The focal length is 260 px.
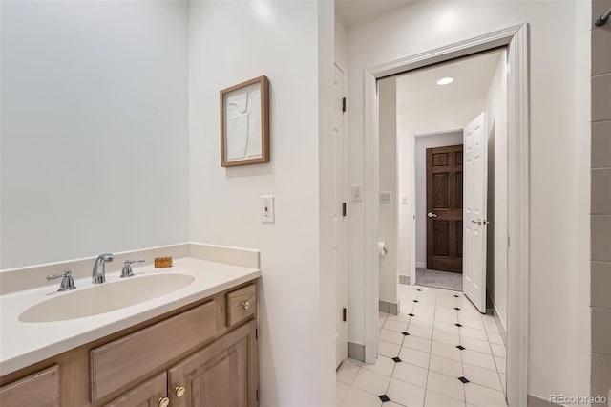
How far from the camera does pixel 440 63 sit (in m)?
1.69

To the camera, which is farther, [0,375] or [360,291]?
[360,291]

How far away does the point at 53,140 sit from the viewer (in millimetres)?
1066

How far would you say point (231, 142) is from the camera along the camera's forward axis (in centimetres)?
134

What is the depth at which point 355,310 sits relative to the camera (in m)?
1.91

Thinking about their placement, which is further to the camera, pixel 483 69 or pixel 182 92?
pixel 483 69

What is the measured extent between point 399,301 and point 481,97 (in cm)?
276

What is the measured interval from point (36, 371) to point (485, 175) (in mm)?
3281

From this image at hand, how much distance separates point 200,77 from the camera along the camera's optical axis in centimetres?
151

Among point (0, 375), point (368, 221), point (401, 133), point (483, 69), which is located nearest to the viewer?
point (0, 375)

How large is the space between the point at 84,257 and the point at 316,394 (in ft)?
3.87

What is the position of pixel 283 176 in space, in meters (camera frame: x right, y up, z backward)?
(-0.10, 0.12, -1.18)

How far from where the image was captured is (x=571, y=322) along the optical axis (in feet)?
4.30

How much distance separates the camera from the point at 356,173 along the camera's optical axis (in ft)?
6.21

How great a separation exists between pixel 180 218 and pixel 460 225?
13.4 ft

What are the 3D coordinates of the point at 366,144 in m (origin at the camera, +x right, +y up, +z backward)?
(0.44, 0.42, -1.85)

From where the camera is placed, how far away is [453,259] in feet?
13.6

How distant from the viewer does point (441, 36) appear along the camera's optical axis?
5.37 ft

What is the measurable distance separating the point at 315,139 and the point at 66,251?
116cm

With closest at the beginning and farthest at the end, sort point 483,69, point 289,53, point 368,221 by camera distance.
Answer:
point 289,53, point 368,221, point 483,69

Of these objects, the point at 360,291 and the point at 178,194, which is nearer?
the point at 178,194

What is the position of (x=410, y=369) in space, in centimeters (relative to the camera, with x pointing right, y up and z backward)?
(74, -116, -180)

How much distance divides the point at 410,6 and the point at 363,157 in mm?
1041
